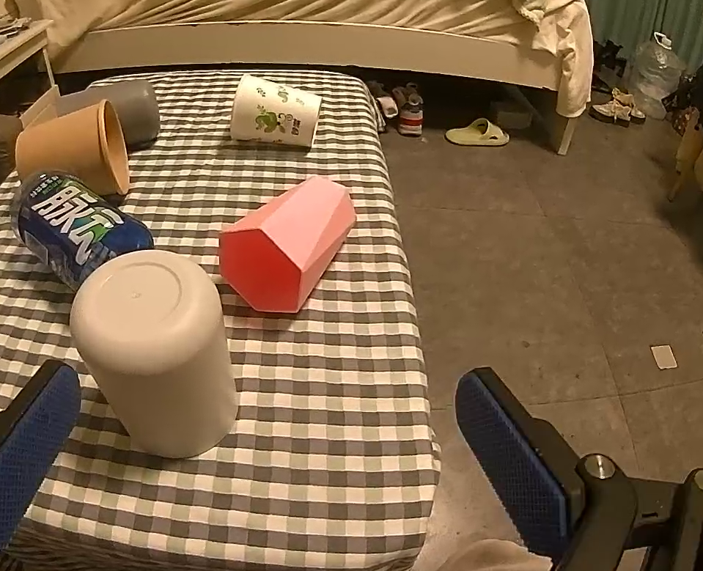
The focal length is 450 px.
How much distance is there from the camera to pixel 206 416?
0.671ft

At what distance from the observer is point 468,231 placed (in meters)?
1.15

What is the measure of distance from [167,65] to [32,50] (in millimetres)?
427

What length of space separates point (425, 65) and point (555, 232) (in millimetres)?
620

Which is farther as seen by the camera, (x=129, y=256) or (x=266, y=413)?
(x=266, y=413)

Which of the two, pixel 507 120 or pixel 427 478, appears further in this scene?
pixel 507 120

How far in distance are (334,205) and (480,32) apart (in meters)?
1.19

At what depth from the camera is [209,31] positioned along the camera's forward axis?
3.636 feet

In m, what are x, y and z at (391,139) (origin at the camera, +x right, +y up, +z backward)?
(0.141, 0.470, -1.423)

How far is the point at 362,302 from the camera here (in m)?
0.31

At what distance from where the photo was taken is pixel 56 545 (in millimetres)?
194

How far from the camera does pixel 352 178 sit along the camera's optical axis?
1.324 feet

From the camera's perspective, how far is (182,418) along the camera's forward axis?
193 mm

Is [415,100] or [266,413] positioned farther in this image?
[415,100]

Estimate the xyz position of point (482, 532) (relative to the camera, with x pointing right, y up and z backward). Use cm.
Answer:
(23.3, -41.0, -65.3)

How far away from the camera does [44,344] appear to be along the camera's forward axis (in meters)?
0.25

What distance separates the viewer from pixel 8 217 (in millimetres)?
321

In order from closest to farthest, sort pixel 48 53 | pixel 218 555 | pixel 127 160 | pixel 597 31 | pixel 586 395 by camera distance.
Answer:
pixel 218 555 < pixel 127 160 < pixel 586 395 < pixel 48 53 < pixel 597 31

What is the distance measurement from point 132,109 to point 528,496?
440 mm

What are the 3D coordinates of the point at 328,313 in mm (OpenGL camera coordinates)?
(-15, -19, -301)

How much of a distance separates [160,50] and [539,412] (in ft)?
4.48

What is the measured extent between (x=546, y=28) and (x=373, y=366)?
1.34 m

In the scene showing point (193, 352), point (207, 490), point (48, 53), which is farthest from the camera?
point (48, 53)
